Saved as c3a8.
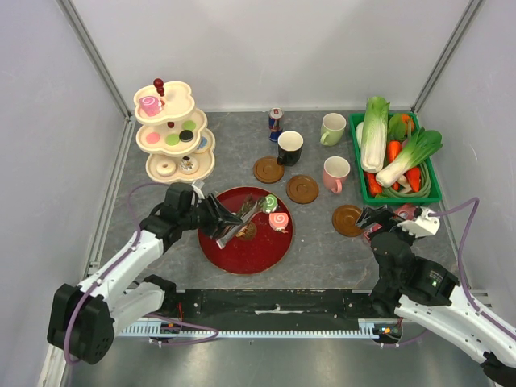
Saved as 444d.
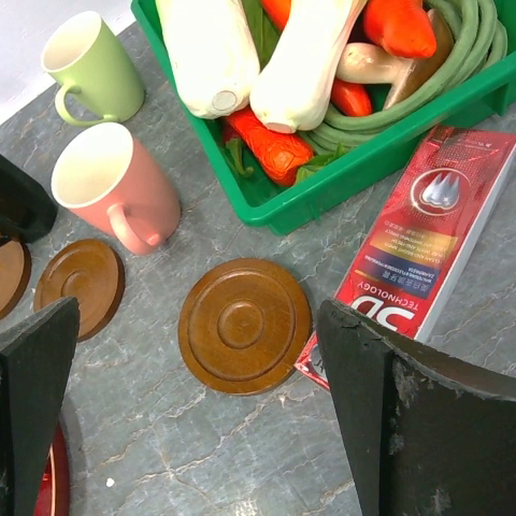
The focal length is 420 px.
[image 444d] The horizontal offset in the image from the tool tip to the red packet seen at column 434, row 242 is 0.148 meters to the right.
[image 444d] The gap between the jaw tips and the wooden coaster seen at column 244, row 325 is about 0.188 meters.
